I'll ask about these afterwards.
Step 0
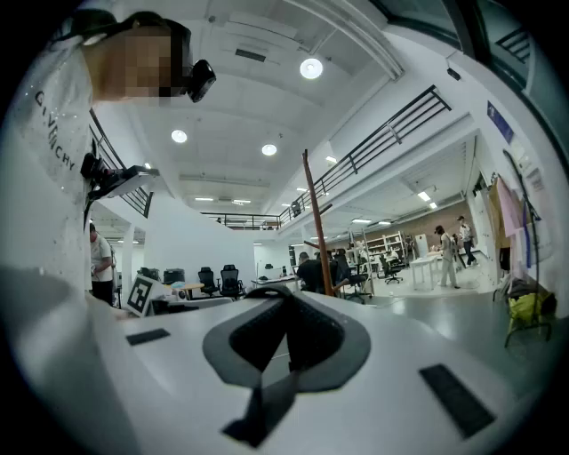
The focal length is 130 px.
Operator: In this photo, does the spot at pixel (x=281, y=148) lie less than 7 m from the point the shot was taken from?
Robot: Yes
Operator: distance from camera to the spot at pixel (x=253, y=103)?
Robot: It's 3.69 m away.
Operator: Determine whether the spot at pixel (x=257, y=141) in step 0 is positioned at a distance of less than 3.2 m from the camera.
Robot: No
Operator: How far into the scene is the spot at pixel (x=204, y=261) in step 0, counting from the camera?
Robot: I'd estimate 4.25 m.
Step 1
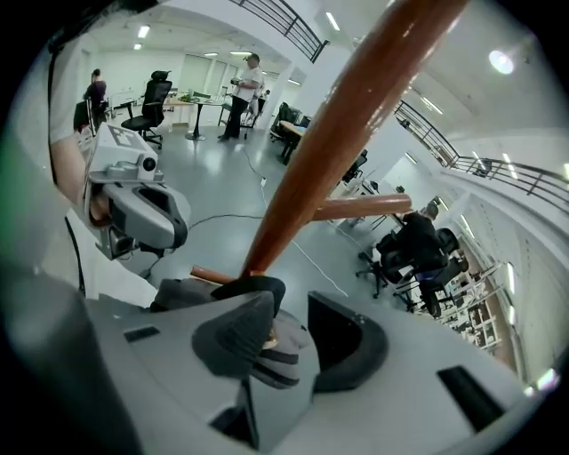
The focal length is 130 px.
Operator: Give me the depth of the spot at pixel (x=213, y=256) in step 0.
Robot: Depth: 4.46 m.
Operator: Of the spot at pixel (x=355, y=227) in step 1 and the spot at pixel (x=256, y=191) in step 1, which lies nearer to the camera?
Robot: Looks like the spot at pixel (x=256, y=191) in step 1.
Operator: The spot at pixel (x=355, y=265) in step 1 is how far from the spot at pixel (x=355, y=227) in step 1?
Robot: They're about 0.94 m apart.
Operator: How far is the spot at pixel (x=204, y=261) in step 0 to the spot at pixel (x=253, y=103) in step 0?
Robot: I'd say 5.92 m.
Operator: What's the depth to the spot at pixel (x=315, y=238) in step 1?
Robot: That's 1.80 m.
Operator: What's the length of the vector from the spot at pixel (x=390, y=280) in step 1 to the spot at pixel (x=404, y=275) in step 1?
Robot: It's about 0.20 m.
